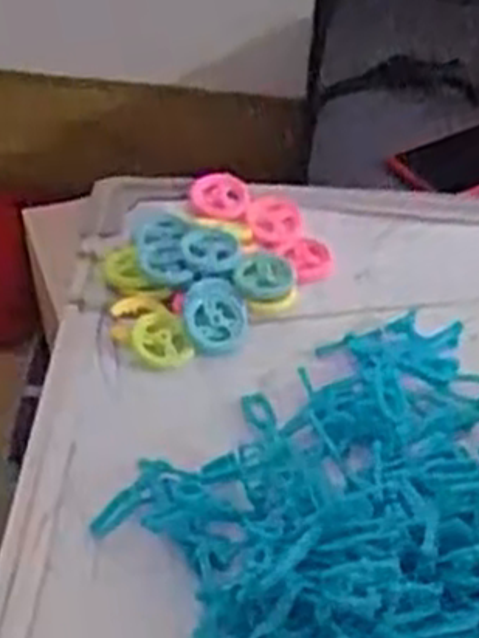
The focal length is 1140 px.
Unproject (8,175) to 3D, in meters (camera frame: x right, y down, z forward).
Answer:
(-0.278, -0.170, 1.400)

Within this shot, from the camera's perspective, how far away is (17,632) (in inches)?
15.99

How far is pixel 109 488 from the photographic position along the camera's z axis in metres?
0.448

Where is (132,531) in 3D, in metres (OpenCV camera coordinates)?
(-0.041, 0.081, 0.428)

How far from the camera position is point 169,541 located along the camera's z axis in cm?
42.0

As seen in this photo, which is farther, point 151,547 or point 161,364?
point 161,364

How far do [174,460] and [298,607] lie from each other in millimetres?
100

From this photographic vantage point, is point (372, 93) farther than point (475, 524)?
Yes

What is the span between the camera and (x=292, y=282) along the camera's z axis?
21.15 inches

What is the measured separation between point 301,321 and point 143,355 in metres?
0.078

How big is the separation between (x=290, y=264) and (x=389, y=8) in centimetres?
51.1

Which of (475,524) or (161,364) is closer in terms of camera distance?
(475,524)

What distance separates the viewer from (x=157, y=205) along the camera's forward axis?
0.584m

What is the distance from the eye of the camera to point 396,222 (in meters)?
0.585

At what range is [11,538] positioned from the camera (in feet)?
1.444

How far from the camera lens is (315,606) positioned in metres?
0.369

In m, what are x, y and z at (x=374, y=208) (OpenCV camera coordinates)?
(0.070, -0.056, 0.597)

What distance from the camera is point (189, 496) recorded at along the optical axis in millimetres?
428

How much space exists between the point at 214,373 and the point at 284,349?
35 mm

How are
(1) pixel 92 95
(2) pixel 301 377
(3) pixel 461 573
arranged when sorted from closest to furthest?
(3) pixel 461 573 < (2) pixel 301 377 < (1) pixel 92 95

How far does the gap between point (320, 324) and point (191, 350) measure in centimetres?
6.4

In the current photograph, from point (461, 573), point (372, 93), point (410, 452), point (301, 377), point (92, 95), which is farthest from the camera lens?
point (92, 95)

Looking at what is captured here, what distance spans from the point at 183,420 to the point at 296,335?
7.9 centimetres
